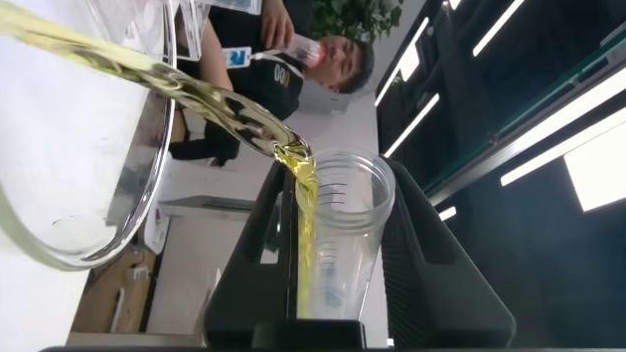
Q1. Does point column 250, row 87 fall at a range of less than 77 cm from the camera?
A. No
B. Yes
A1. A

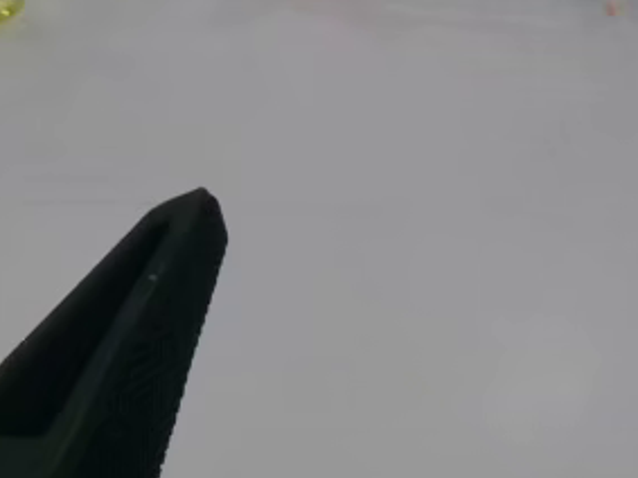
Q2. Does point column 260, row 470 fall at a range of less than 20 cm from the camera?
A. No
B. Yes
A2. A

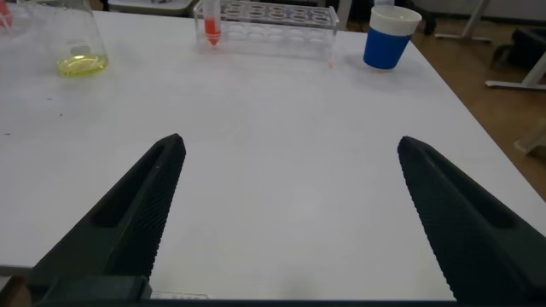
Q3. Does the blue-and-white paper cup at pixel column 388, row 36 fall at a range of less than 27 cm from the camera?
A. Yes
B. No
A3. B

